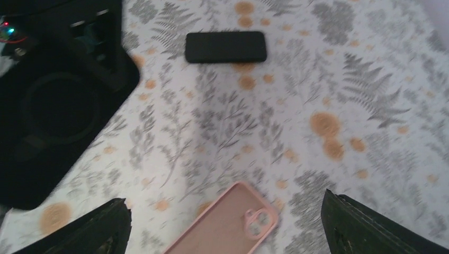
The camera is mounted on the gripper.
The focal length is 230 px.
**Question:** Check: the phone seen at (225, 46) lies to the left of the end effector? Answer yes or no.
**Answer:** Yes.

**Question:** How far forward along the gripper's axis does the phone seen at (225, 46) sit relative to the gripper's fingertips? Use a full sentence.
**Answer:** To be level with the phone seen at (225, 46), the gripper must still advance 36.1 centimetres.

